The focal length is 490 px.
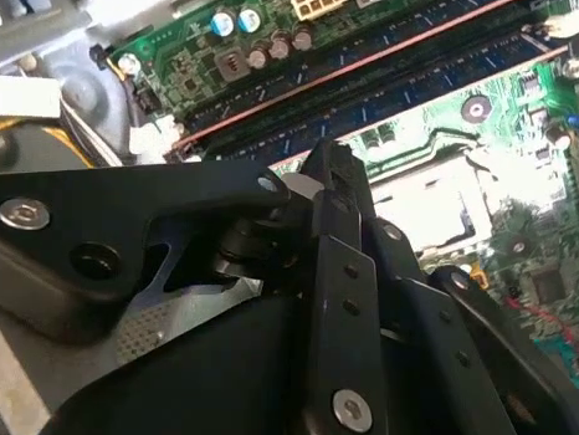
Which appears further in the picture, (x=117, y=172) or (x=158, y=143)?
(x=158, y=143)

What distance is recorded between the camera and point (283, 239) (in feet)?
0.361

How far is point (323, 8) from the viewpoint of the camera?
6.53 inches

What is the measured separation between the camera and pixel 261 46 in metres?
0.177

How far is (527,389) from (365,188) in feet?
0.220

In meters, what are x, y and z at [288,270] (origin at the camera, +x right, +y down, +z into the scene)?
(0.000, 0.011, 0.103)

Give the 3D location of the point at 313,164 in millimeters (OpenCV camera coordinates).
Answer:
(7, -15, 143)

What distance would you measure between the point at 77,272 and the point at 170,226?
0.025 metres

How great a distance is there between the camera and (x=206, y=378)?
6.7cm

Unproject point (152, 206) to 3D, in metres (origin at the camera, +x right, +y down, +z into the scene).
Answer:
(-0.023, -0.002, 0.086)

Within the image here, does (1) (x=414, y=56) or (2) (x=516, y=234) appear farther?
(2) (x=516, y=234)

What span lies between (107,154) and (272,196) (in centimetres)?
13.9

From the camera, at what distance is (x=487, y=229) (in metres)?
0.220

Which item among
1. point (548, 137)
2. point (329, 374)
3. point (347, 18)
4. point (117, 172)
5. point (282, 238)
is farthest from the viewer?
point (548, 137)

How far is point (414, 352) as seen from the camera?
0.085 m

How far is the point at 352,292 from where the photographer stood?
0.278 feet

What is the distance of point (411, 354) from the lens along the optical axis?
0.281ft

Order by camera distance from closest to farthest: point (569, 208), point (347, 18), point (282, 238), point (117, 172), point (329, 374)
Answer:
1. point (329, 374)
2. point (117, 172)
3. point (282, 238)
4. point (347, 18)
5. point (569, 208)

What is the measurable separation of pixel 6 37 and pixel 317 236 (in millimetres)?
117

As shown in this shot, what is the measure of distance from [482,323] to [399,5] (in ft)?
0.399

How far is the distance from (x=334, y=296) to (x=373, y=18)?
0.129 m

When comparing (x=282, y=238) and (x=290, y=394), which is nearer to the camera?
(x=290, y=394)

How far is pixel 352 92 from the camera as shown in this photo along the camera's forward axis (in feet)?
0.616
